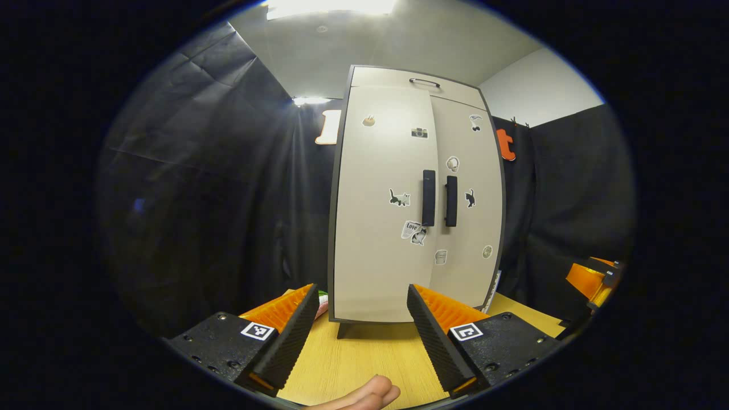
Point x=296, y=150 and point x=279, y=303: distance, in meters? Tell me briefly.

Straight-line distance, point x=296, y=150 to point x=279, y=303: 1.09 m.

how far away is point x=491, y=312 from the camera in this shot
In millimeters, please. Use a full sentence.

From where the picture was taken, point x=491, y=312 is about 503 mm away.

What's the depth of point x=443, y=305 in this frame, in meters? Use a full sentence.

Point x=443, y=305 is at a depth of 0.10 m.

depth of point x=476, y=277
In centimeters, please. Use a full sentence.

Looking through the camera, point x=476, y=277 is about 45 cm away.

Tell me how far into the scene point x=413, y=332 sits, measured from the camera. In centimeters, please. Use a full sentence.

In this image, the depth of point x=413, y=332 is roughly 47 cm.

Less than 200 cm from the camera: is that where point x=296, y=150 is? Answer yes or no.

Yes

